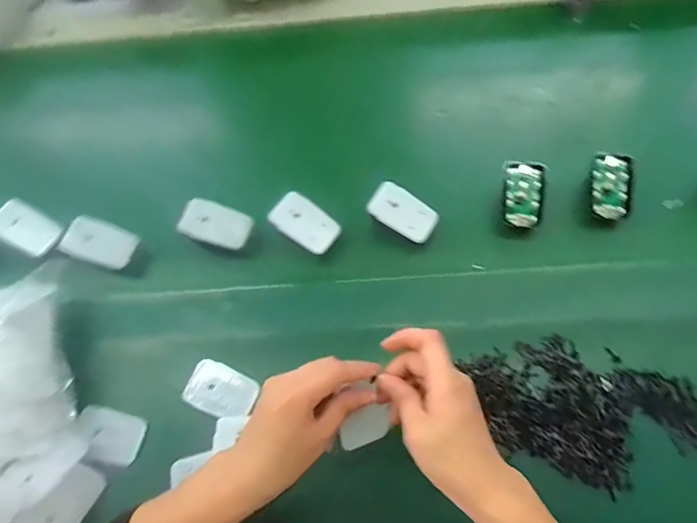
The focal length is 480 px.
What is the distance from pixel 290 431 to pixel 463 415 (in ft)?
0.389

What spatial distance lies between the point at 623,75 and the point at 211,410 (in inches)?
24.87

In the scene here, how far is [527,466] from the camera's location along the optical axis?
16.29 inches

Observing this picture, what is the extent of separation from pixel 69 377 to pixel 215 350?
12.9cm

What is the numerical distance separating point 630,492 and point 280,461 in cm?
30.7

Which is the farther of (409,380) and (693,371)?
(693,371)

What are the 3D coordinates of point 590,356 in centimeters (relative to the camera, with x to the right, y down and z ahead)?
(23.3, 9.1, 44.4)

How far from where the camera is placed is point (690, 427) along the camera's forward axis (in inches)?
16.14

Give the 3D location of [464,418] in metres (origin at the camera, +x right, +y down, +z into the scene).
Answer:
(0.077, 0.104, 0.309)

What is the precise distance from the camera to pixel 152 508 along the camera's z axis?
13.57 inches

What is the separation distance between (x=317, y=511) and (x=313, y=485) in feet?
0.073

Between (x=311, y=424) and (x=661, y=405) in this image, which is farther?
(x=661, y=405)

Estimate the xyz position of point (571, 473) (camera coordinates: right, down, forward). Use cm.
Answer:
(19.6, 18.6, 40.1)

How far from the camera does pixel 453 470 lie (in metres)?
0.302

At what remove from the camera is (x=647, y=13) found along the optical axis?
2.012ft

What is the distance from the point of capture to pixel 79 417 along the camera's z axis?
0.447m

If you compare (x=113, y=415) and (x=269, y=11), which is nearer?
(x=113, y=415)

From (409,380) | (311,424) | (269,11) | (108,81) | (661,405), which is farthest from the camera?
(108,81)

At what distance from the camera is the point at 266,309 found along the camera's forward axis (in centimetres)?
51.7

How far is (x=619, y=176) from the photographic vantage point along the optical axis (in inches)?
19.70

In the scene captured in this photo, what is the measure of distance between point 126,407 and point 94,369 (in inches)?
1.85

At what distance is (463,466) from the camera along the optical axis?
0.300 meters

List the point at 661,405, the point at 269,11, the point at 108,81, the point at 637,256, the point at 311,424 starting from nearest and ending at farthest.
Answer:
the point at 311,424, the point at 661,405, the point at 637,256, the point at 269,11, the point at 108,81
